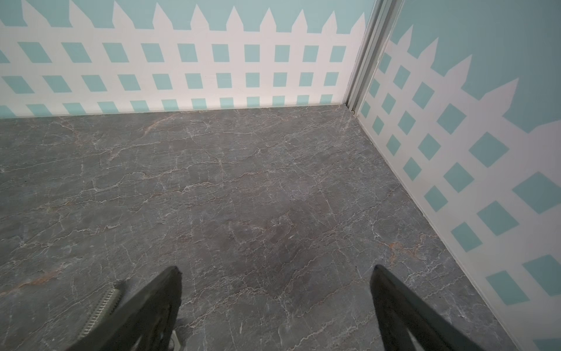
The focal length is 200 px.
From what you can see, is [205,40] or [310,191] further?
[205,40]

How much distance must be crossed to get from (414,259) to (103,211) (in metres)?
0.392

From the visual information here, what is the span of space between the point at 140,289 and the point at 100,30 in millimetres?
382

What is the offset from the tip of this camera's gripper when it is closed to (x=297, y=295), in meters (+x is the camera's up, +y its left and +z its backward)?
(-0.075, -0.023, -0.112)

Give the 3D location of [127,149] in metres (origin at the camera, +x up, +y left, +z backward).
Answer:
(0.029, 0.243, -0.322)

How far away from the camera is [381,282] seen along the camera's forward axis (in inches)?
3.33

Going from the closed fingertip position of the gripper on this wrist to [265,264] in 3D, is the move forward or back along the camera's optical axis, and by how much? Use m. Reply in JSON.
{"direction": "forward", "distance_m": 0.129}

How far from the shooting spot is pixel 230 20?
0.344 meters

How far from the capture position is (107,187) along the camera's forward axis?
10.77 inches

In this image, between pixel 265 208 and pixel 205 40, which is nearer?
pixel 265 208

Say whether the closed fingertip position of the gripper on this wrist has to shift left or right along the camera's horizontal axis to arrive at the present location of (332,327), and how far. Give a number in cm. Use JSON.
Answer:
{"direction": "right", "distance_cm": 5.6}

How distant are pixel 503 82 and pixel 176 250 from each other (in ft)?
1.349

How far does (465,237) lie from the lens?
0.904ft

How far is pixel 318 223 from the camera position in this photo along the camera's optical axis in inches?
10.24

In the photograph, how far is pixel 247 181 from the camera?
0.972 feet

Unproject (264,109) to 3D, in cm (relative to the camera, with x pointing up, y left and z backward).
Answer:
(11.8, 2.4, -42.3)

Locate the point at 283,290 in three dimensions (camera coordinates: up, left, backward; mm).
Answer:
(-122, -8, -208)

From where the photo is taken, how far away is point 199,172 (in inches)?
11.84

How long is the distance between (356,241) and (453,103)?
0.228 m

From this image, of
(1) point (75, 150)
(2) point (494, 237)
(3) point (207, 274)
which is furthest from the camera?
(1) point (75, 150)

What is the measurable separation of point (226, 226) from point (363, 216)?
18.6 centimetres

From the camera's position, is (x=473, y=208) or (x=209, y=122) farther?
(x=209, y=122)

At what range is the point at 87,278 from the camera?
0.202m

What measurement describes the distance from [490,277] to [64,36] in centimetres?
70.8

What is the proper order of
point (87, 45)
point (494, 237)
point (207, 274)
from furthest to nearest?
point (87, 45)
point (494, 237)
point (207, 274)

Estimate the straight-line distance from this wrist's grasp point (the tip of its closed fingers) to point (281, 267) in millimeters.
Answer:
140

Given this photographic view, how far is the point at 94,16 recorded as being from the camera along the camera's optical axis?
0.311 m
